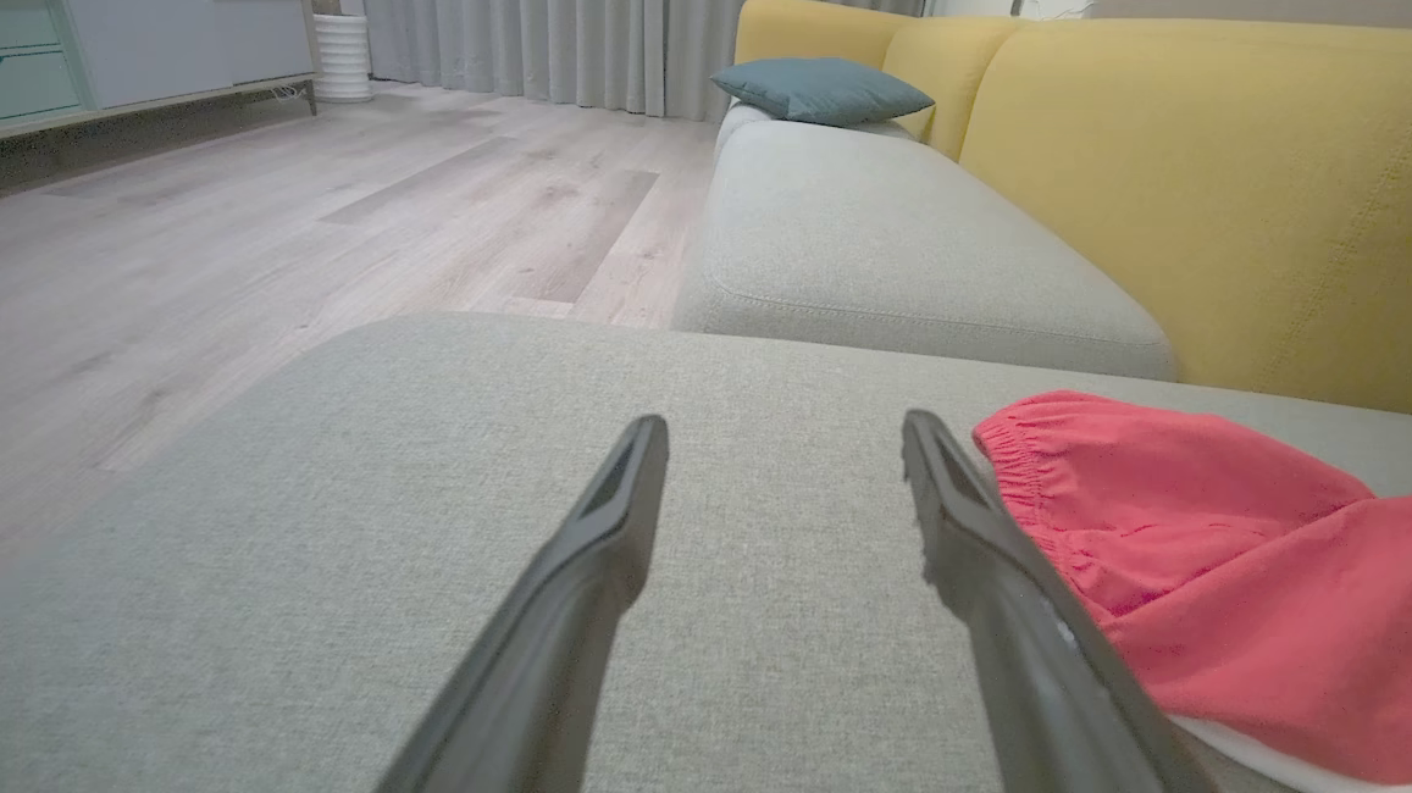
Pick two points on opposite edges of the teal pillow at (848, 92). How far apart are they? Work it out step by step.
True size: about 55.3 cm
Endpoints: (726, 92), (922, 92)
Apparent size = 922 - 726 = 196 px
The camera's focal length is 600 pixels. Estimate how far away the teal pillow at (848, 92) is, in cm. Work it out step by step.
Distance = focal length * true size / apparent size = 600 * 55.3 / 196 = 169.3 cm
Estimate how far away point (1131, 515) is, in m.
0.26
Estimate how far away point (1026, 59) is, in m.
1.23
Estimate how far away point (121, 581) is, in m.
0.21
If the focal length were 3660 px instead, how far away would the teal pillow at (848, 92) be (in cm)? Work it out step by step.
Distance = focal length * true size / apparent size = 3660 * 55.3 / 196 = 1032.6 cm
